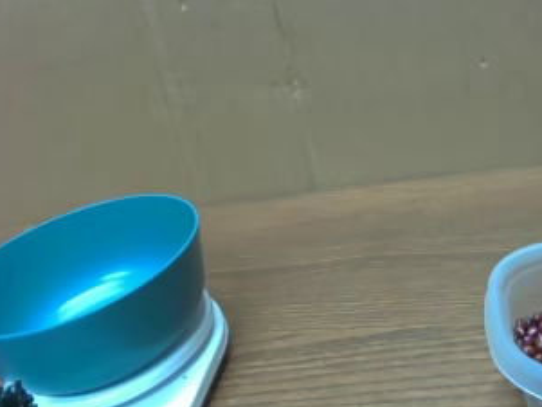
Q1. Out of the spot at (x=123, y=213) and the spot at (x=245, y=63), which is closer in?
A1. The spot at (x=123, y=213)

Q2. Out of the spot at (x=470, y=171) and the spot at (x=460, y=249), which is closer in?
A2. The spot at (x=460, y=249)

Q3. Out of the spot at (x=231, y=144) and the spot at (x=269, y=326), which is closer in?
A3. The spot at (x=269, y=326)

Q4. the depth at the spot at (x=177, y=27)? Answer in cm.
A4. 62.3 centimetres

